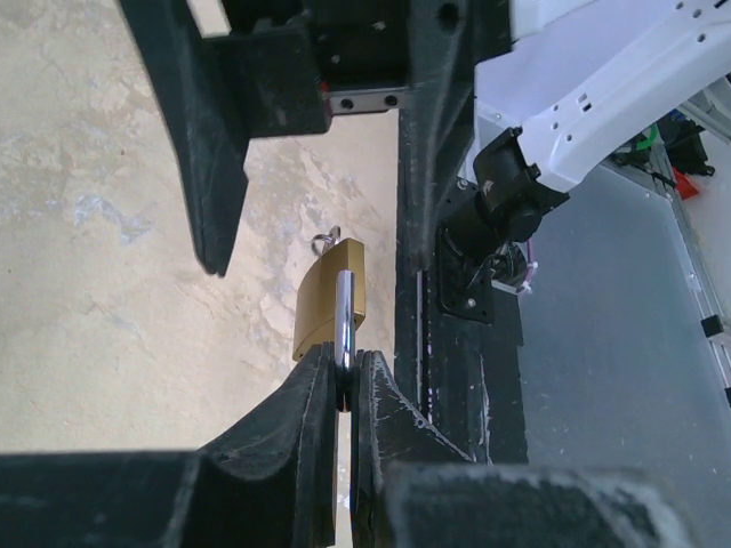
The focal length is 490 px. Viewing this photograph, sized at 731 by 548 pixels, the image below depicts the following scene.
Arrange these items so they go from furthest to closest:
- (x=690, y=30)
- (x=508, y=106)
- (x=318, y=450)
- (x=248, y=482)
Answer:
(x=508, y=106), (x=690, y=30), (x=318, y=450), (x=248, y=482)

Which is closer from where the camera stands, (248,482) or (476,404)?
(248,482)

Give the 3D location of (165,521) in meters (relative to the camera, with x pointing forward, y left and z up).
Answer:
(0.031, 0.013, -0.016)

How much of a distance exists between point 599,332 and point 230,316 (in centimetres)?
46.5

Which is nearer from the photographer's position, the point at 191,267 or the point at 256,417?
the point at 256,417

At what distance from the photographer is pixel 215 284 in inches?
16.30

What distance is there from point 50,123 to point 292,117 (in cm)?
31.0

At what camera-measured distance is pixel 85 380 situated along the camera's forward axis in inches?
13.19

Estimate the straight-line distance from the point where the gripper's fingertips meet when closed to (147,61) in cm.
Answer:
12.0

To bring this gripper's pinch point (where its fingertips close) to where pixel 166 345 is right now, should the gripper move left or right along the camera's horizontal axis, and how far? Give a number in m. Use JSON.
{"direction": "left", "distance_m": 0.145}

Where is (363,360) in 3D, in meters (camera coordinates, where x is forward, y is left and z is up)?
(0.124, 0.000, -0.022)

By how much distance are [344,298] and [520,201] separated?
1.166 feet

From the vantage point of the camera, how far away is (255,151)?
1.651ft

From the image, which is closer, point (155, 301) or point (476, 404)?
point (155, 301)

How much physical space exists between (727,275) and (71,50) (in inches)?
107.91

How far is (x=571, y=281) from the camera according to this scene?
64.7 centimetres

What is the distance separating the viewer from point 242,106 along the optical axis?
8.03 inches

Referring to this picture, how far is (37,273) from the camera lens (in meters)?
0.35

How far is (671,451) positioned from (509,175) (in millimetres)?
401

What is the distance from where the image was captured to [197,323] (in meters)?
0.39

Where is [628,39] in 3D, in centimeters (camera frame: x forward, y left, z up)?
(65.4, -35.5, 31.6)

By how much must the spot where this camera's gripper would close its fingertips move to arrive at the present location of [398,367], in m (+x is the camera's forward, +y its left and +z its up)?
(0.314, -0.035, -0.062)

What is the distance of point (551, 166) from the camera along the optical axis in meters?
0.43

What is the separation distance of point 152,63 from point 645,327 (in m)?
0.71

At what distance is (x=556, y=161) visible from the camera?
0.43 meters

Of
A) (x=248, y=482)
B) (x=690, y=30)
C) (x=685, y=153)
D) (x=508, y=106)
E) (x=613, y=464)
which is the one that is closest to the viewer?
(x=248, y=482)

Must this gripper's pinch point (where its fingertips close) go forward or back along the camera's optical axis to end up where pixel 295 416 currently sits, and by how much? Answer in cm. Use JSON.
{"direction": "back", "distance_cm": 5.9}
